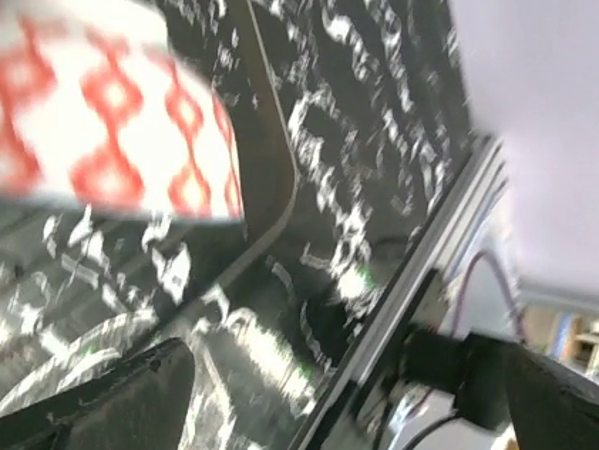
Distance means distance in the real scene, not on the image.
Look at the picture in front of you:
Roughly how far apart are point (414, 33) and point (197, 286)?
0.31m

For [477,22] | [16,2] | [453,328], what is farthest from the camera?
[453,328]

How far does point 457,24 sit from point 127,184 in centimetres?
56.4

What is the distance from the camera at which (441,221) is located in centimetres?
61.2

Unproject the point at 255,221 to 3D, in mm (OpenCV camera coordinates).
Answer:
(-29, -2, 380)

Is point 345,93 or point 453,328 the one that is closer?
point 345,93

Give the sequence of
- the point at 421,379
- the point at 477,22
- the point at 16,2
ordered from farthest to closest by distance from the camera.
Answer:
the point at 477,22 → the point at 421,379 → the point at 16,2

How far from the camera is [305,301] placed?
1.433 ft

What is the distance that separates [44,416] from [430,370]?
49.3 cm

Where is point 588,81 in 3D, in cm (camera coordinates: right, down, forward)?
(31.1, -15.5, 58.0)

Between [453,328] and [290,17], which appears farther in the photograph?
[453,328]

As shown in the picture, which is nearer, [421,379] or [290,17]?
[290,17]

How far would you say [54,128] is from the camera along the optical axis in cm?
14.0

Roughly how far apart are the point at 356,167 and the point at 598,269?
0.49 m

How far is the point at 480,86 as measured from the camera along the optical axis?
0.66 meters

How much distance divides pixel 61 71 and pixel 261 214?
9.61 inches

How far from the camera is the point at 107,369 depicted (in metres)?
0.30

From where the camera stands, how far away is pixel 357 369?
514 mm

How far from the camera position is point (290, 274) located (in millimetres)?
418

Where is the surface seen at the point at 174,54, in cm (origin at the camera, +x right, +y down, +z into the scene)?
(-6.7, -9.1, 31.5)

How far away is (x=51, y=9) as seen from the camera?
156 millimetres

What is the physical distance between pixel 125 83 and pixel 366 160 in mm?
342

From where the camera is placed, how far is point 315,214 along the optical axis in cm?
43.2
